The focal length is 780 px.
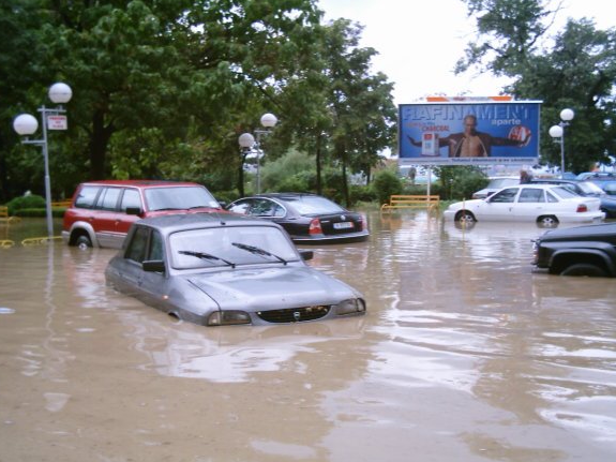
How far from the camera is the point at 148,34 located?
2167 centimetres

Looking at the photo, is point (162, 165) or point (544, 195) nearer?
point (544, 195)

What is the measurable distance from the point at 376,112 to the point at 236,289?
1290 inches

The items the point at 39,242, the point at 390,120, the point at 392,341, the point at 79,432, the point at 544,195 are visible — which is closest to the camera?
the point at 79,432

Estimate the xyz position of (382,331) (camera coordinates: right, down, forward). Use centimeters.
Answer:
(76, 102, 797)

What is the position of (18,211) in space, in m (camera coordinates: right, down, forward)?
(-14.10, -0.94, 38.10)

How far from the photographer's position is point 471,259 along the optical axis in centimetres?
1524

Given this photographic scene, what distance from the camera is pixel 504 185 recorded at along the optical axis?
128ft

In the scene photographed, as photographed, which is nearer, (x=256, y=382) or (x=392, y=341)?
(x=256, y=382)

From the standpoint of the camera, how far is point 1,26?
62.4 feet

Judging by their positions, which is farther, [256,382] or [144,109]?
[144,109]

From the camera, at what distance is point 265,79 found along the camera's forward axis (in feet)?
79.2

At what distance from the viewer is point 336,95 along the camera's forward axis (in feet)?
130

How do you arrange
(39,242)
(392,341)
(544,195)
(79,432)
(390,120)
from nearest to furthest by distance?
(79,432) → (392,341) → (39,242) → (544,195) → (390,120)

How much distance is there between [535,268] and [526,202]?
1215 centimetres

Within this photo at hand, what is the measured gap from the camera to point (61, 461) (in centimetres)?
442

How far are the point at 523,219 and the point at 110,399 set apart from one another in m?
20.8

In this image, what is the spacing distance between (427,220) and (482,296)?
18134 millimetres

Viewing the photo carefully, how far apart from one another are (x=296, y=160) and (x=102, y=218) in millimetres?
39749

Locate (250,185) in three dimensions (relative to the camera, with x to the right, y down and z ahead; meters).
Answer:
(-4.06, -3.15, 55.00)

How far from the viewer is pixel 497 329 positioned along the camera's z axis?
8192 mm

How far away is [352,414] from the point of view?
17.2ft

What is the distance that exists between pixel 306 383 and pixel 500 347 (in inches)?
86.3
